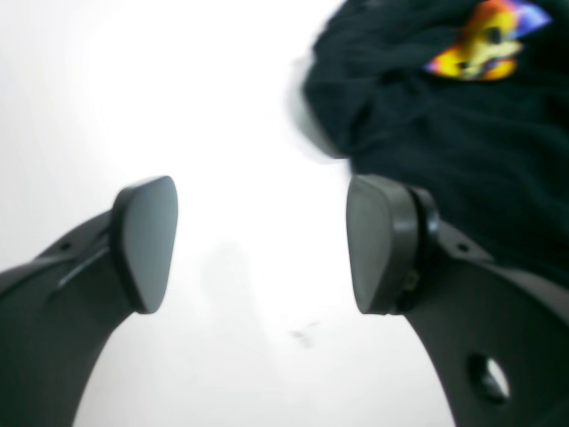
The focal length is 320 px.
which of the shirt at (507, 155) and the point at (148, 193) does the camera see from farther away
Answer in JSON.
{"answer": "shirt at (507, 155)"}
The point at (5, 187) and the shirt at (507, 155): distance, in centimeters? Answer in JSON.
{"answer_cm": 40}
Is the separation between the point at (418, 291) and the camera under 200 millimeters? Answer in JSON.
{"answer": true}
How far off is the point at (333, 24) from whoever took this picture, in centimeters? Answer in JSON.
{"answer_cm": 30}
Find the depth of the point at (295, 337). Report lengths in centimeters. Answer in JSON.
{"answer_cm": 20}
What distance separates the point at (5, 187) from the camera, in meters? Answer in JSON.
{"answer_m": 0.24}
